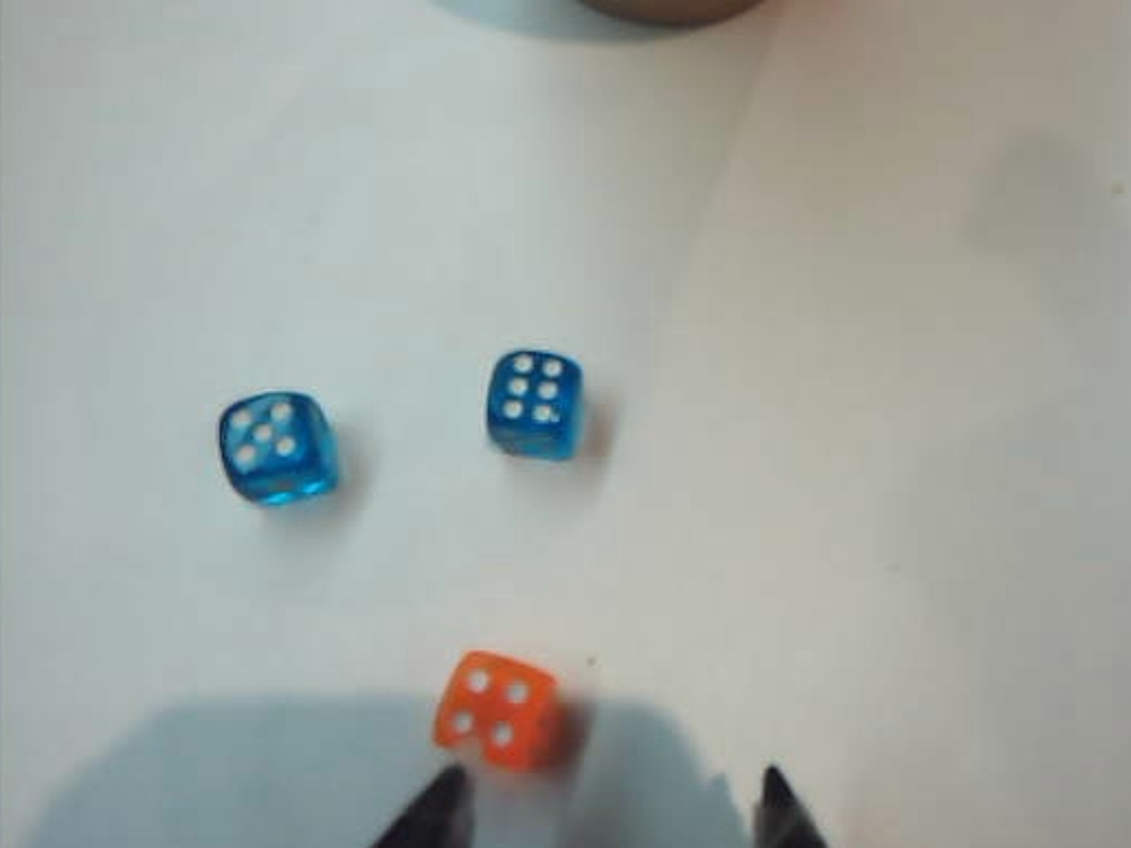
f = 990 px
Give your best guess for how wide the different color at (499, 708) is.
Looks like 1.6 centimetres.
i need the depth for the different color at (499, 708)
The camera is 11.8 centimetres from the different color at (499, 708).
